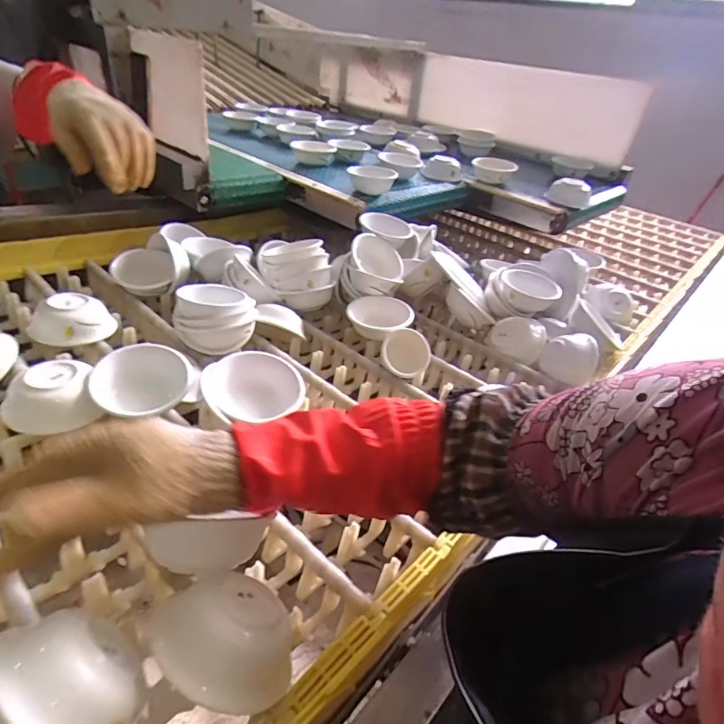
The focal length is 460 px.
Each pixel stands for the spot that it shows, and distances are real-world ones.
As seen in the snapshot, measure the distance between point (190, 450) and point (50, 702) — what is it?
15.6 centimetres

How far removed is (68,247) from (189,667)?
844mm

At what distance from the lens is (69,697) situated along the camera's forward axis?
0.875 ft

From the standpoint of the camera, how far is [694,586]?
168 millimetres

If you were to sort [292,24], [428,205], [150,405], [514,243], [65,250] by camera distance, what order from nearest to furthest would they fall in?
[150,405]
[65,250]
[428,205]
[514,243]
[292,24]

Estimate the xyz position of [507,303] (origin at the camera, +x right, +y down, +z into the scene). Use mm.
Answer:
(279, -111, 879)

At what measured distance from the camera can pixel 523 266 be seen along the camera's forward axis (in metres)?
0.90

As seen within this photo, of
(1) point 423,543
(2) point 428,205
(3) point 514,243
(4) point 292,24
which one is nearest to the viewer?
(1) point 423,543

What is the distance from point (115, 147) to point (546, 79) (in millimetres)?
1341

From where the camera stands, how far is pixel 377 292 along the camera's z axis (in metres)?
0.85

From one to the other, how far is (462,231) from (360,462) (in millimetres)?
1119

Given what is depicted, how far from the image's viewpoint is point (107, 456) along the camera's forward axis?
30.8 cm

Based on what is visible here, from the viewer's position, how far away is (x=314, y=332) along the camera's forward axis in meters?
0.81

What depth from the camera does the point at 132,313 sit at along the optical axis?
796mm

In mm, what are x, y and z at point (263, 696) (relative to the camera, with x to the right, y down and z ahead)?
(-67, 229, 314)

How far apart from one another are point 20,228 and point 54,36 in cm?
53.6

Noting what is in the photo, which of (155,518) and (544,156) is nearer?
(155,518)

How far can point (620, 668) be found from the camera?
17.5 centimetres

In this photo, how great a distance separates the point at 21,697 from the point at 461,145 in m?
1.42

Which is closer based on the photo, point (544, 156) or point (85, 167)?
point (85, 167)

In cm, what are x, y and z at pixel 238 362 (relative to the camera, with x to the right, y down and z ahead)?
(-15.6, 0.0, 58.1)

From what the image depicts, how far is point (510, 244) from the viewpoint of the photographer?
1.33 meters

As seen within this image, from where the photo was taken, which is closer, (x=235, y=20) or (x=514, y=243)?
(x=235, y=20)
